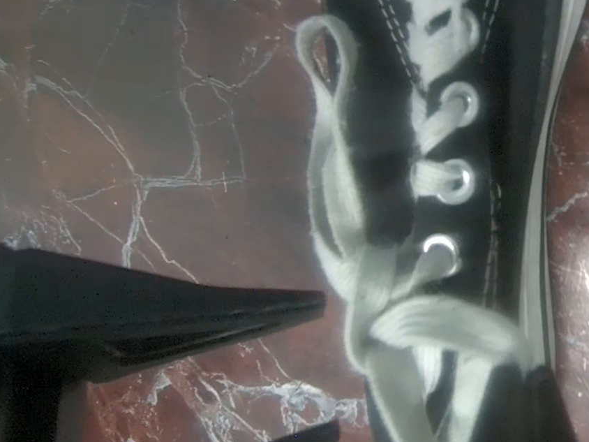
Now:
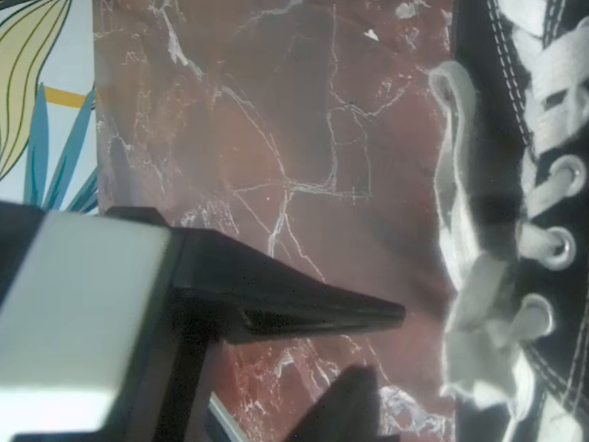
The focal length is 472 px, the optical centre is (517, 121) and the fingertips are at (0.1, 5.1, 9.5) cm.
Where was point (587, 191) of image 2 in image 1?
[482, 119]
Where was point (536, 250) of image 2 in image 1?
[434, 186]
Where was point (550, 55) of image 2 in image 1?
out of view
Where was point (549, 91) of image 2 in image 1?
[432, 13]
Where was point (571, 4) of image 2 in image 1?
out of view
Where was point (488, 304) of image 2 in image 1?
[388, 260]
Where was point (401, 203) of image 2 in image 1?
[283, 181]
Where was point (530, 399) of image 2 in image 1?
[441, 351]
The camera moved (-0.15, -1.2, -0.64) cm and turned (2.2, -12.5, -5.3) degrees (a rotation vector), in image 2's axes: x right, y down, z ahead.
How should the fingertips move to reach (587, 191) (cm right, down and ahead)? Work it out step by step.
Match in image 1: (482, 119)
Lens distortion: small, but non-square pixels can throw off triangulation
Estimated depth ≈ 11.7 cm
Right of the camera = (x - centre x) * depth / focal length = (587 - 517) * 11.7 / 472 = 1.7 cm
Down from the camera = (y - centre y) * depth / focal length = (191 - 121) * 11.7 / 472 = 1.7 cm
From the fingertips = (right, down, depth) - fingertips = (1.7, 1.7, 11.7) - (0.1, 5.1, 9.5) = (1.6, -3.4, 2.2) cm
Is that point where the fingertips would close? no
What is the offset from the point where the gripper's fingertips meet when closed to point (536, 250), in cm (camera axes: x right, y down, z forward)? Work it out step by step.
Match in image 1: (434, 186)
Lens distortion: small, but non-square pixels can throw off triangulation
Estimated depth ≈ 11.4 cm
Right of the camera ≈ 0.5 cm
Down from the camera ≈ 2.9 cm
From the fingertips = (right, down, depth) - fingertips = (0.5, 2.9, 11.4) - (0.1, 5.1, 9.5) = (0.4, -2.2, 1.9) cm
Is that point where the fingertips would close? no
